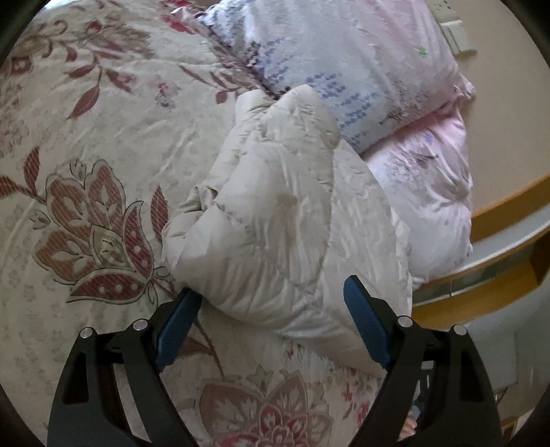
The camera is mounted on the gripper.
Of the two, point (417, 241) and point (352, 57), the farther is point (417, 241).
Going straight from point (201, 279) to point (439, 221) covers 0.527 meters.
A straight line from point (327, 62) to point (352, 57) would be 0.042 meters long.
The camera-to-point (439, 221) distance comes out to 0.396 meters.
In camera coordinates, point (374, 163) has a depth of 0.361 meters.
